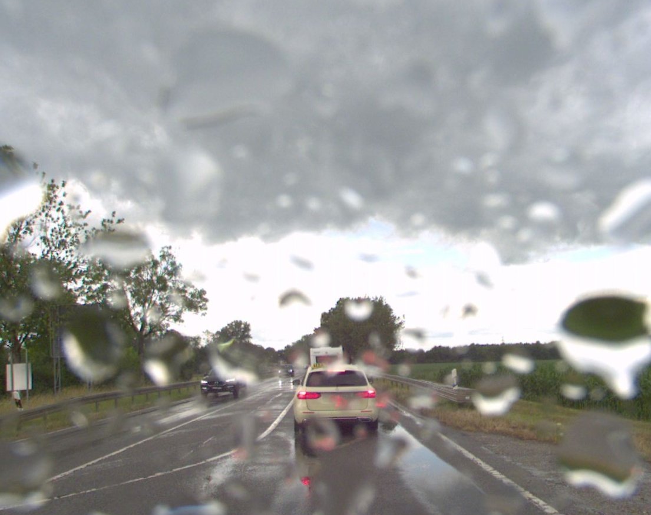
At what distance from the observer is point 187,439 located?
1137 cm

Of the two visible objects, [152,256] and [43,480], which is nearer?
[43,480]

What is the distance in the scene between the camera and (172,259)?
151 feet

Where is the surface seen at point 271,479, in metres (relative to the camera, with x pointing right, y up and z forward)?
(-0.73, -2.87, 7.17)

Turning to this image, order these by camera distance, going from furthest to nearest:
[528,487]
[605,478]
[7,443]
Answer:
[7,443] > [605,478] > [528,487]

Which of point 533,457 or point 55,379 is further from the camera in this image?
point 55,379

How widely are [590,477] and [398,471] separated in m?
2.48

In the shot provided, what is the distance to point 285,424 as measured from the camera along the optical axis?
531 inches

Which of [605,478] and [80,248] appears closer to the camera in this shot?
[605,478]

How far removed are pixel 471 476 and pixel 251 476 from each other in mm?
2910

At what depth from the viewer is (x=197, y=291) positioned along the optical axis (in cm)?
4169

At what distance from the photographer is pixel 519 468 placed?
757 centimetres

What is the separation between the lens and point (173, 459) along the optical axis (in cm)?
897

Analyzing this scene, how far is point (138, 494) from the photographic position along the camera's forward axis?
6.62 metres

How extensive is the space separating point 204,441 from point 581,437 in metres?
7.19

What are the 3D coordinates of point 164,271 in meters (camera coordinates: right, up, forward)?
(-12.22, -1.21, 44.12)

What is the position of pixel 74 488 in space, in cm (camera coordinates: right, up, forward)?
(-325, -292, 705)

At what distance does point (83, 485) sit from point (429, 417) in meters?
9.50

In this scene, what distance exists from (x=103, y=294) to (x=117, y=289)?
3.71 feet

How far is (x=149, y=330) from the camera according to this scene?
4343 centimetres

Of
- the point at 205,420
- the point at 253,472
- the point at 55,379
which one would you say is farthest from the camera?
the point at 55,379

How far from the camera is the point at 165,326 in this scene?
1673 inches

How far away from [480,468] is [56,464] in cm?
684
